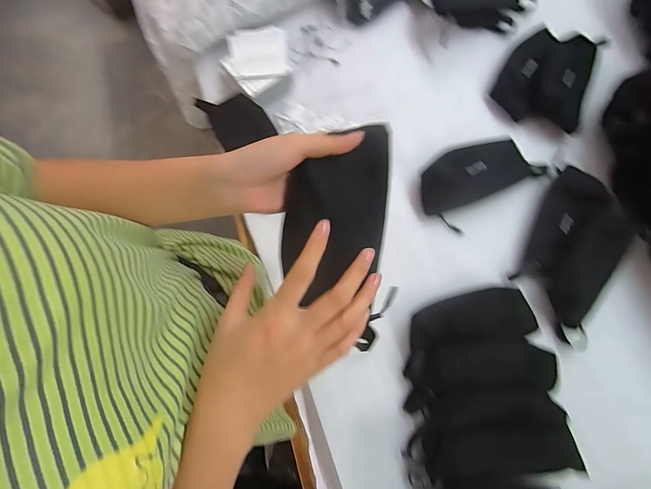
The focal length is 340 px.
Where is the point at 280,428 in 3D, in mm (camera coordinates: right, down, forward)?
(-57, 235, 430)

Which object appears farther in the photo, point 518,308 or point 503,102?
point 503,102

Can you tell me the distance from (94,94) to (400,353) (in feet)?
7.928

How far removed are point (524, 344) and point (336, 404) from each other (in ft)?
0.943

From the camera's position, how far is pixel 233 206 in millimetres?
299

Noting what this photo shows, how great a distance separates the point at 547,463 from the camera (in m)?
0.440

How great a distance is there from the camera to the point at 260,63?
615 mm

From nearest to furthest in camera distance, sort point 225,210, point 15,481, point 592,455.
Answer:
point 15,481 → point 225,210 → point 592,455

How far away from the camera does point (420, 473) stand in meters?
0.463

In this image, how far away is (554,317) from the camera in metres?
0.523

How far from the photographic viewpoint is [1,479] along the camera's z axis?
152 mm

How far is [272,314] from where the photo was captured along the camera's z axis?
24.8cm

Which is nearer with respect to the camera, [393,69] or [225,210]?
[225,210]

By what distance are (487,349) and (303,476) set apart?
32.8cm

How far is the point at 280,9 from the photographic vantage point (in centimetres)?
65.9

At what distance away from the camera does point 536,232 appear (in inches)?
21.78

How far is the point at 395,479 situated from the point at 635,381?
0.391m

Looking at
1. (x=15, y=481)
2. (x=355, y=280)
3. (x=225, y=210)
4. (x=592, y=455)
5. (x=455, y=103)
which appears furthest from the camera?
(x=455, y=103)

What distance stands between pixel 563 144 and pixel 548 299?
273 mm

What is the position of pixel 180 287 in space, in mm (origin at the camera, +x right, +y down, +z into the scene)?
(-134, 40, 311)

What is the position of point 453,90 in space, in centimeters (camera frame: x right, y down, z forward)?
(23.3, -27.9, 61.3)

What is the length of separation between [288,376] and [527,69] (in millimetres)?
681

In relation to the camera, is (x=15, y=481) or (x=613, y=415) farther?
(x=613, y=415)
